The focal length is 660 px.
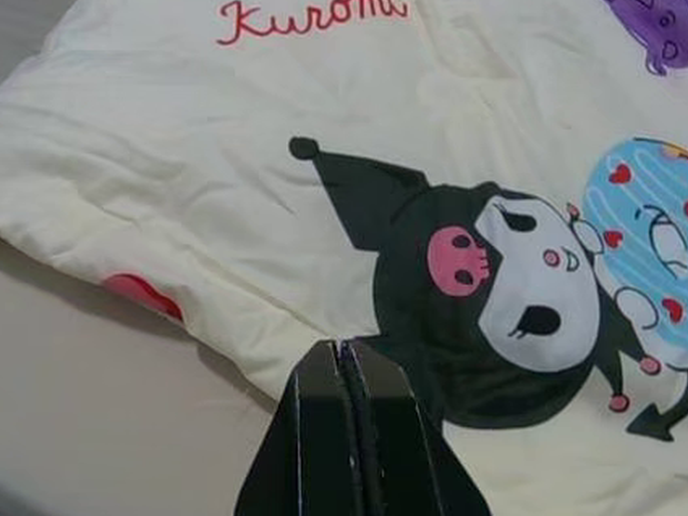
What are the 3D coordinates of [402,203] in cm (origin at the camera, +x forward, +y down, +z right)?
(39.2, -3.2, 3.4)

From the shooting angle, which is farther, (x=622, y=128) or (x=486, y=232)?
(x=622, y=128)

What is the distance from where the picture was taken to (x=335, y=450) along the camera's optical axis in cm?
7.7

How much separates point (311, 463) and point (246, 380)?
12.45 inches

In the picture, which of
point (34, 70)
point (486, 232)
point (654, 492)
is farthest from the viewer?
point (34, 70)

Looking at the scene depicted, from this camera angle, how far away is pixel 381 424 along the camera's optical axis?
8.1cm

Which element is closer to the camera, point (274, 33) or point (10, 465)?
point (10, 465)

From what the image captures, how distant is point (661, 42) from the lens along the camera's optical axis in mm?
495

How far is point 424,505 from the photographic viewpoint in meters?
0.07

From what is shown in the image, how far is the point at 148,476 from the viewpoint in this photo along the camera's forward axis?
36.0cm

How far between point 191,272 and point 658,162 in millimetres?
301

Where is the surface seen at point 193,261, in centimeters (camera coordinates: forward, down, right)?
(37.4, 0.2, -8.7)

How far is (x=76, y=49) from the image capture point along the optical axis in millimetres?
452

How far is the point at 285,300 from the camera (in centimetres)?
36.9

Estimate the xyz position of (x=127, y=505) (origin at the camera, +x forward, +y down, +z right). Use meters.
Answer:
(0.354, 0.139, -0.121)

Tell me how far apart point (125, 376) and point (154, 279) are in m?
0.07

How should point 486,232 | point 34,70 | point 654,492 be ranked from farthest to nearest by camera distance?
point 34,70
point 486,232
point 654,492

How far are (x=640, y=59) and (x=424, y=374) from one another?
0.29m

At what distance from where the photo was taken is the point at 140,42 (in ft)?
1.48

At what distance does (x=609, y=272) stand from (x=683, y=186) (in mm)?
91

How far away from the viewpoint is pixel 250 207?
0.39 m

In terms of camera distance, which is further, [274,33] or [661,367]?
[274,33]
